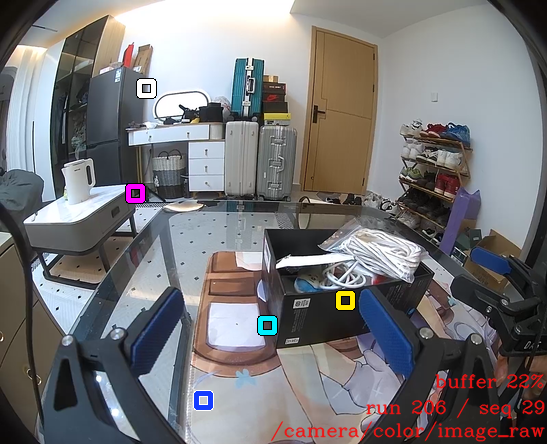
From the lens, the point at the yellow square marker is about 16.2 cm away.
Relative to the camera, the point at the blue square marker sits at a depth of 11.8 cm.
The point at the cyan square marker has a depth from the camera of 20.6 cm.
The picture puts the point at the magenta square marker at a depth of 191.6 cm.
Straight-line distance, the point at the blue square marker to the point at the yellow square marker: 14.6 cm.
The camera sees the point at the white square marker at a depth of 169.4 cm.
